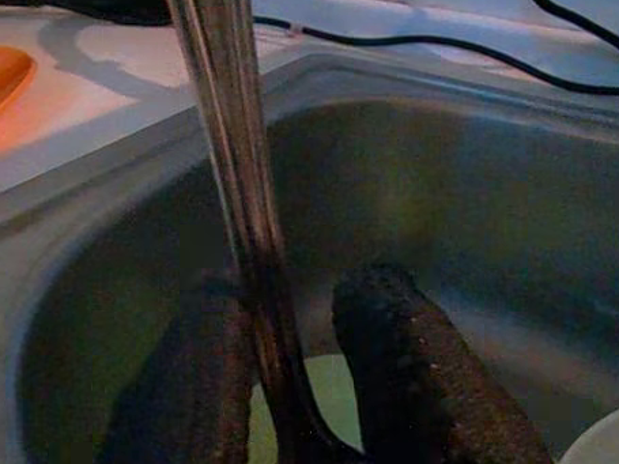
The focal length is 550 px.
For this image, is the camera closer to the surface at 484,147 or not, when compared with the surface at 242,219?
no
Estimate the distance from the camera to the surface at 233,422.
6.3 centimeters
Where along the depth axis is the surface at 445,395, counting from the camera?
6.6 centimeters
Which of the surface at 123,61 and the surface at 221,459 is at the greater distance from the camera?
the surface at 123,61
Is the separation between the surface at 359,349 and the camera under 22 centimeters?
yes
How far off is the surface at 221,459 from the surface at 445,395?
2.7 centimeters
